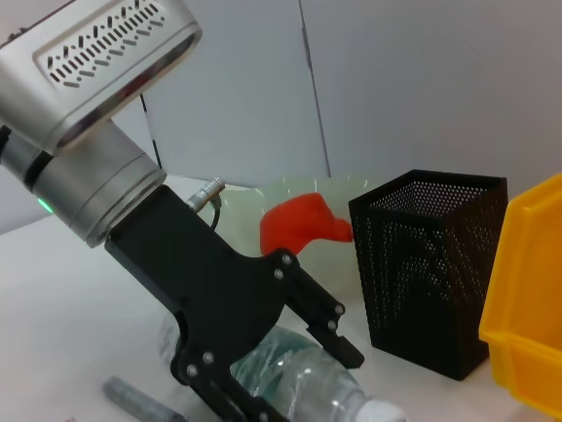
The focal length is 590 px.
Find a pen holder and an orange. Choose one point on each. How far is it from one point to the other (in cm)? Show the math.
Pen holder: at (426, 266), depth ≈ 35.3 cm
Orange: at (301, 224), depth ≈ 54.0 cm
Offset across the image ≈ 6.1 cm
Depth offset = 54.0 - 35.3 = 18.7 cm
Straight-line distance = √(offset across the image² + depth offset²) = √(6.1² + 18.7²) = 19.7 cm
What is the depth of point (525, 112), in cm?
50.8
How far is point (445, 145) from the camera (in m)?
0.58
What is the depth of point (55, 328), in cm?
54.6
